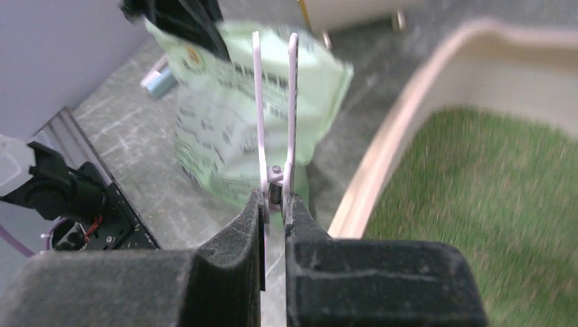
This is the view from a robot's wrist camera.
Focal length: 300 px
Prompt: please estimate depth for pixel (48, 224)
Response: 53.9 cm.

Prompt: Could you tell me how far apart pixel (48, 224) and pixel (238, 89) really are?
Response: 49.0 cm.

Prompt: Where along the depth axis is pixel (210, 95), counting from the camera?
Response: 34.4 cm.

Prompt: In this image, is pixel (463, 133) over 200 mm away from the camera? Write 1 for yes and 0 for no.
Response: 1

